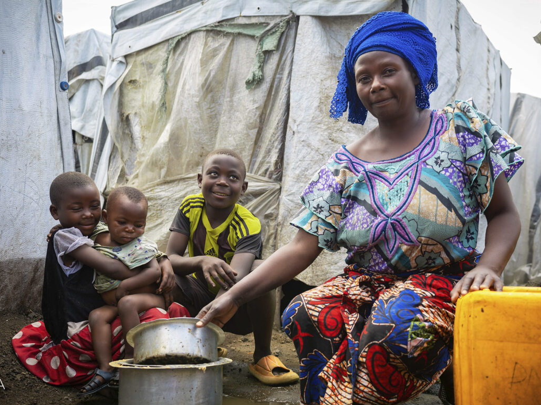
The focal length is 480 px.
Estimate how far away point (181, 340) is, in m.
1.764
